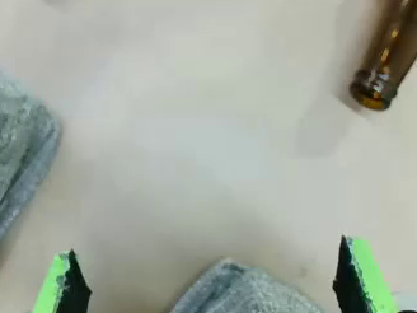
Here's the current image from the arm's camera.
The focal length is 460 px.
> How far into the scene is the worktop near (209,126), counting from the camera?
260 millimeters
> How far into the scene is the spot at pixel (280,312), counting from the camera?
166 millimeters
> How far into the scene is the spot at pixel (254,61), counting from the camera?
266 millimeters
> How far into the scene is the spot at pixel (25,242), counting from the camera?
238 millimeters
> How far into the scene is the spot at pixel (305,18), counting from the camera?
273 millimeters
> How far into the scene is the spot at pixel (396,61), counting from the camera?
242 millimeters
